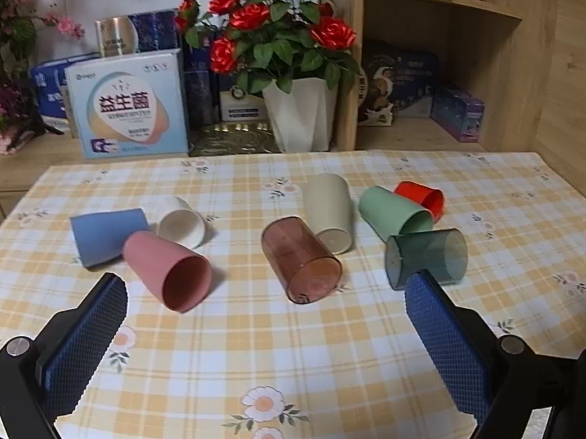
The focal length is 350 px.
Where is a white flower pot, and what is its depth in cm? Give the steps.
Pixel: (301, 119)
Edge pixels: (269, 117), (334, 113)
Apparent size = √((334 - 269)² + (117 - 113)²) = 65 px
Real size ≈ 14.1 cm
Distance from the camera = focal length × real size / apparent size = 350 × 14.1 / 65 = 75.9 cm
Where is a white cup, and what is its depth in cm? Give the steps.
Pixel: (180, 225)
Edge pixels: (155, 211), (205, 231)
Apparent size = √((205 - 155)² + (231 - 211)²) = 54 px
Real size ≈ 7.6 cm
Distance from the camera = focal length × real size / apparent size = 350 × 7.6 / 54 = 49.3 cm
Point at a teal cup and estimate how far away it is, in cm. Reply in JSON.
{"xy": [389, 213], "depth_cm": 44.7}
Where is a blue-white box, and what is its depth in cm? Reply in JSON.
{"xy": [127, 101], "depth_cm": 74.5}
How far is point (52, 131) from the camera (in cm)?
98.1
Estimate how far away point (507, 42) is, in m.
0.65
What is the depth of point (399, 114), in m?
0.99
